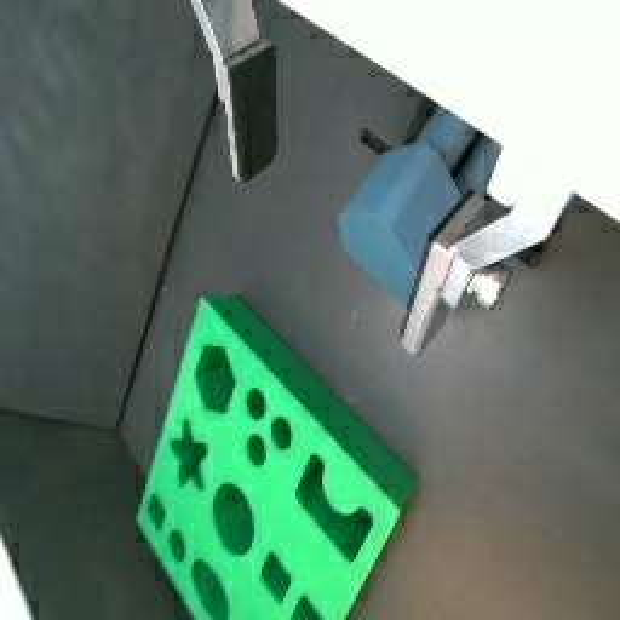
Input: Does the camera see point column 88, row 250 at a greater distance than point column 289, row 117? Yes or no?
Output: yes
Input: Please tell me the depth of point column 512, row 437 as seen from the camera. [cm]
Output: 27.8
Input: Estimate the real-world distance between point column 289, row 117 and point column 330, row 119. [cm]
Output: 4.6
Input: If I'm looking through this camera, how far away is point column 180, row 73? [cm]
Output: 39.2
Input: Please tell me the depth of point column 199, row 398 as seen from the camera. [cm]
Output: 37.8
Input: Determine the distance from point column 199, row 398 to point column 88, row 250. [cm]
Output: 19.9
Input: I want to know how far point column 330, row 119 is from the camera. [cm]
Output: 34.4
